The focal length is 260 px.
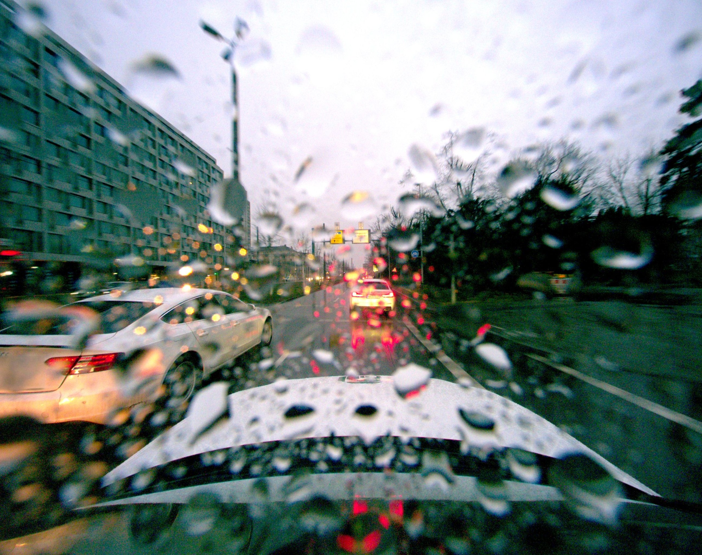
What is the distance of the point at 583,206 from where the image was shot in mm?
34642

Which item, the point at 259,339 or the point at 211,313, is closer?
the point at 211,313

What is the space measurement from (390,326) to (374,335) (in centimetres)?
65

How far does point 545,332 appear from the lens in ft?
23.6

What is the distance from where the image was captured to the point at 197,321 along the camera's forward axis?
3.65 metres

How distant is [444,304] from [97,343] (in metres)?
14.0

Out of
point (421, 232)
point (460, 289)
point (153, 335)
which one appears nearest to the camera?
point (153, 335)

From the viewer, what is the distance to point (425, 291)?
59.0ft

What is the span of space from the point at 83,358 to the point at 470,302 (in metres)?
14.8

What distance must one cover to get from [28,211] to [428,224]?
24740 millimetres

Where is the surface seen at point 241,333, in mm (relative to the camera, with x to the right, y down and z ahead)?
(-1987, 984, 4571)

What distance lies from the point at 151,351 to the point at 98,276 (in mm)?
7265

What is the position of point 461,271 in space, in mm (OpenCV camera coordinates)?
(6695, -302, 16691)

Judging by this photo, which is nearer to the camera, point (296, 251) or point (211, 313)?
point (211, 313)

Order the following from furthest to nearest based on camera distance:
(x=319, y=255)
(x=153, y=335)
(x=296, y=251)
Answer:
(x=319, y=255)
(x=296, y=251)
(x=153, y=335)

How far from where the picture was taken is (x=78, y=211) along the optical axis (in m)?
35.4

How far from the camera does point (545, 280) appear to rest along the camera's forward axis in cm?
1727

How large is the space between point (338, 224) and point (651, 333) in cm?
2918

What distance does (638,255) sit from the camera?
1228 inches

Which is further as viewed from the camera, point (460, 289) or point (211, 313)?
point (460, 289)

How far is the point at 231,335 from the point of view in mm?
4104

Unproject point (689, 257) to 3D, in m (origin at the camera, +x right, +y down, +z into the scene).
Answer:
(44.92, -2.43, 35.38)

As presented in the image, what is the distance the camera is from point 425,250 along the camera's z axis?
2429 cm
